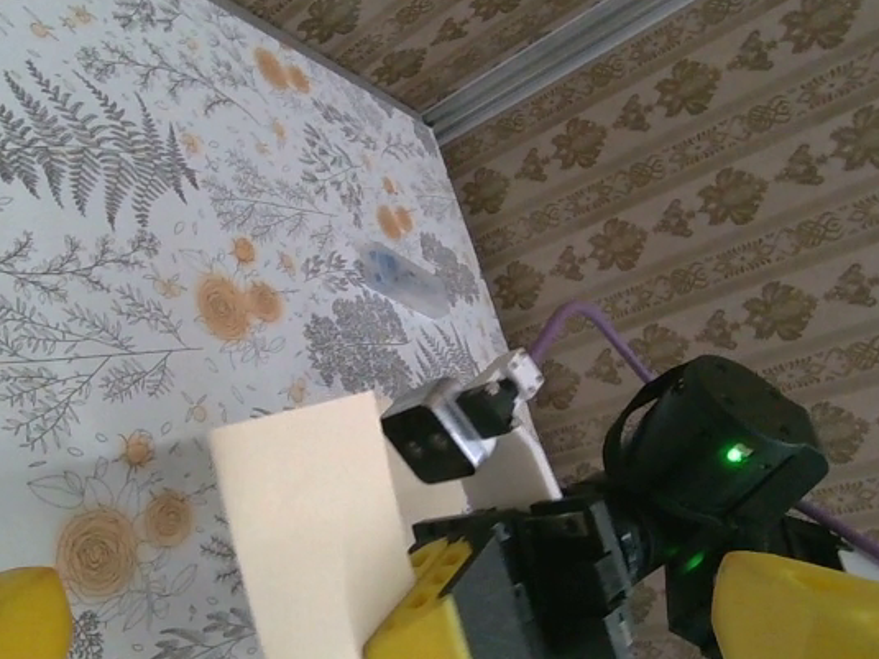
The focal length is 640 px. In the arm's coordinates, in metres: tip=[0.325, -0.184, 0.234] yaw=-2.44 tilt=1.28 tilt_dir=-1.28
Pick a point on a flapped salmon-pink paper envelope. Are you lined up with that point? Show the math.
Flapped salmon-pink paper envelope: at (314, 487)
Where the gripper would land if it went straight down: left of the picture
Offset right in the picture ≈ 0.081 m
Offset up in the picture ≈ 0.071 m
Picture right, in the arm's axes = (cos(yaw), sin(yaw)) = (cos(-2.44), sin(-2.44)) = (-0.764, -0.645)
Picture up, in the arm's axes = (-sin(yaw), cos(yaw)) = (0.645, -0.764)
Move = offset right * picture right + offset up * picture up = 0.081 * (-0.764, -0.645) + 0.071 * (0.645, -0.764) = (-0.016, -0.106) m
New position = tip + move = (0.325, -0.184) + (-0.016, -0.106) = (0.309, -0.290) m
Length of the move = sqrt((-0.016)^2 + (-0.106)^2) = 0.107 m
Lined up (within 0.02 m)? 0.107 >= 0.02, so no
